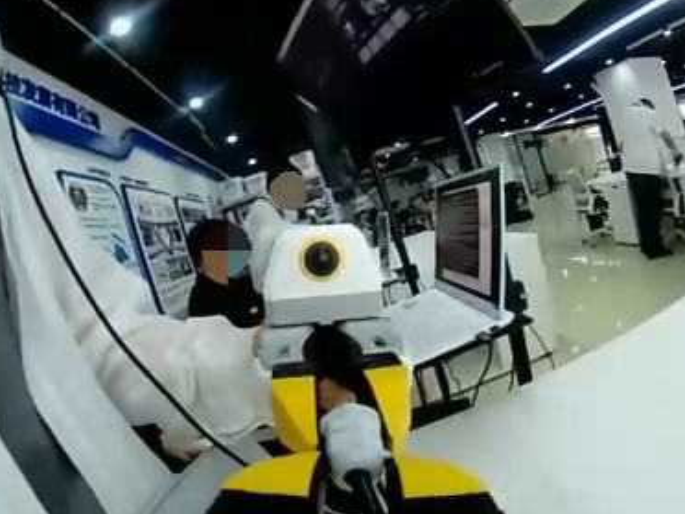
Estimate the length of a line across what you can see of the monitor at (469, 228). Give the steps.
Physical span: about 23.7 cm
Endpoints: (469, 174), (469, 303)
Span in pixels = 303 - 174 = 129 px
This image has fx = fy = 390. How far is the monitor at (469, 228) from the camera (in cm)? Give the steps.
Distance from the camera = focal length * physical span / span in pixels = 390 * 23.7 / 129 = 71.7 cm
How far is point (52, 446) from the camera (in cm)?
16.7
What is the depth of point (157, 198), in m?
2.780
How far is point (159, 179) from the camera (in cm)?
290.2
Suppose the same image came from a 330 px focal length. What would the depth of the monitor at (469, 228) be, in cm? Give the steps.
Distance from the camera = focal length * physical span / span in pixels = 330 * 23.7 / 129 = 60.6 cm
